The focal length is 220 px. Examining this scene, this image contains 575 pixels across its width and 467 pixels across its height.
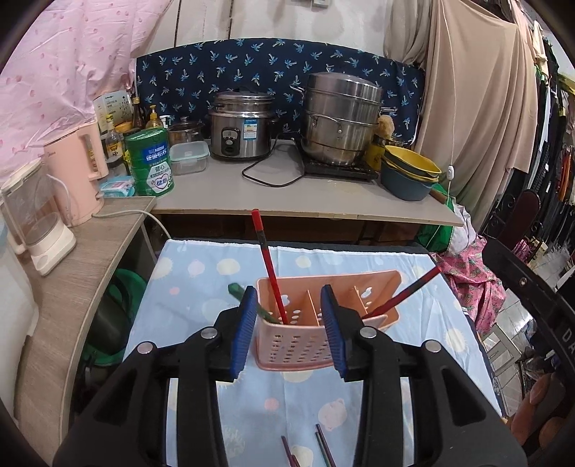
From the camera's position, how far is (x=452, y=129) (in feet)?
2.529

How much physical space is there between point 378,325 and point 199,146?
782 millimetres

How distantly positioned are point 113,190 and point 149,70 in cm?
70.2

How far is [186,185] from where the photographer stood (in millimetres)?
623

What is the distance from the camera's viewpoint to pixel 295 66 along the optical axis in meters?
0.779

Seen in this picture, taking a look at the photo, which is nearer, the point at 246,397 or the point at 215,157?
the point at 246,397

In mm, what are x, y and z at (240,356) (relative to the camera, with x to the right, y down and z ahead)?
(-18, 47, 73)

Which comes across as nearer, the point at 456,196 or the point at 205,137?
the point at 205,137

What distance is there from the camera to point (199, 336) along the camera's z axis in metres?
0.073

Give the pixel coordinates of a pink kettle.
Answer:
[77,176]

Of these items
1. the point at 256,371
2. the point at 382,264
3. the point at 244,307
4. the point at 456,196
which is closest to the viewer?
the point at 244,307

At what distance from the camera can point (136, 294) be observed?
1.793 feet

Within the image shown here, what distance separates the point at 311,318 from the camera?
252 mm

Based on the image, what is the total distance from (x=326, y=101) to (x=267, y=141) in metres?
0.288

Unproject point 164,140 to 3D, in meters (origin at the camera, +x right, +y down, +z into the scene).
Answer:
(-0.337, -0.249, 0.494)

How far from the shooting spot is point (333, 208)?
1.979ft

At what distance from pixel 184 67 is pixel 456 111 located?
4.394 ft

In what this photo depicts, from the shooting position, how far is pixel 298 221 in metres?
0.693

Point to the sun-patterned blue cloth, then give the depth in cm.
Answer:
[201, 280], 37.9 cm
